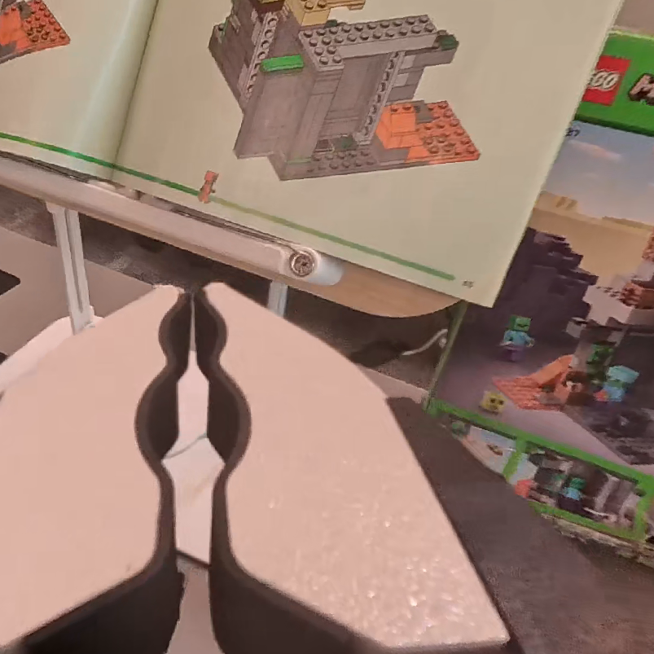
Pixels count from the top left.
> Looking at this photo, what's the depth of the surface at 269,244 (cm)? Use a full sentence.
Relative to the camera, the surface at 269,244 sits at a depth of 29.4 cm.
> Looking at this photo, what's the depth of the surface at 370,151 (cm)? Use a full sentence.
Relative to the camera, the surface at 370,151 sits at a depth of 28.9 cm.
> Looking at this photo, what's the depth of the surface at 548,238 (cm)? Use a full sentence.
Relative to the camera, the surface at 548,238 sits at a depth of 36.6 cm.
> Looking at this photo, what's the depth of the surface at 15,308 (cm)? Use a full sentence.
Relative to the camera, the surface at 15,308 sits at a depth of 49.8 cm.
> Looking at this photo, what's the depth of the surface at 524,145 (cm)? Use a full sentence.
Relative to the camera, the surface at 524,145 sits at a depth of 28.7 cm.
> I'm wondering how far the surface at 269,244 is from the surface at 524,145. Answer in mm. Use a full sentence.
The straight-line distance between the surface at 524,145 and the surface at 269,244 is 109 mm.
